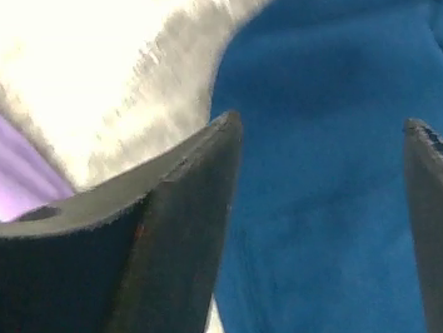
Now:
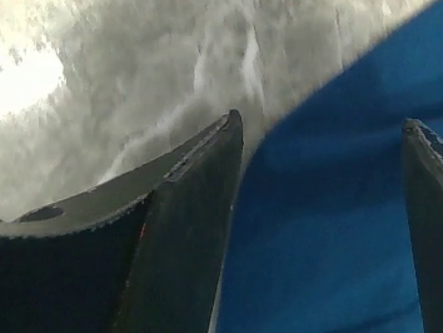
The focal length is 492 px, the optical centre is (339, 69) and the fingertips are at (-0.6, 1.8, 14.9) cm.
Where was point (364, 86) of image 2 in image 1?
out of view
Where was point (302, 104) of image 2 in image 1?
[262, 9]
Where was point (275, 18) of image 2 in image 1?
out of view
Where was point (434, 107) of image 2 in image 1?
[380, 6]
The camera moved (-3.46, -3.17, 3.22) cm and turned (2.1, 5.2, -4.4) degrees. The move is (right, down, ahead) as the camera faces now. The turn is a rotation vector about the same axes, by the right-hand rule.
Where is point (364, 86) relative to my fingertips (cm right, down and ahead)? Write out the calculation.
Match in image 1: out of view, so can't triangulate
Estimated depth ≈ 16.9 cm
Right of the camera = (x − centre x) × depth ÷ focal length = (364 − 339) × 16.9 ÷ 492 = 0.9 cm
Down from the camera = (y − centre y) × depth ÷ focal length = (86 − 69) × 16.9 ÷ 492 = 0.6 cm
Offset = (right, down, depth) − fingertips = (0.9, 0.6, 16.9) − (-0.6, 1.8, 14.9) = (1.5, -1.2, 2.0) cm
If I closed now, would that point be between the fingertips? no
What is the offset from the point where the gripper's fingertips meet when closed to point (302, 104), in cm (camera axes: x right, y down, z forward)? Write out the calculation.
Match in image 1: (262, 9)
Lens distortion: small
Corrected for the turn = (262, 9) rotated by (-2.1, -5.2, 4.4) degrees = (220, 19)
Disparity in y = 19 − 104 = -85 px
Pixels from centre = 19 − 69 = -50 px
Depth = (focal length × move down − pixels from centre × move ahead) ÷ disparity = (492 × (-3.17) − (-50) × 3.22) ÷ (-85) = (-1559.64 − (-161)) ÷ (-85) = -1398.64 ÷ (-85) = 16.5 cm
Right of the camera = (x − centre x) × depth ÷ focal length = (302 − 339) × 16.5 ÷ 492 = -1.2 cm
Down from the camera = (y − centre y) × depth ÷ focal length = (104 − 69) × 16.5 ÷ 492 = 1.2 cm
Offset = (right, down, depth) − fingertips = (-1.2, 1.2, 16.5) − (-0.6, 1.8, 14.9) = (-0.6, -0.6, 1.6) cm
If I closed now, would that point be between the fingertips? maybe
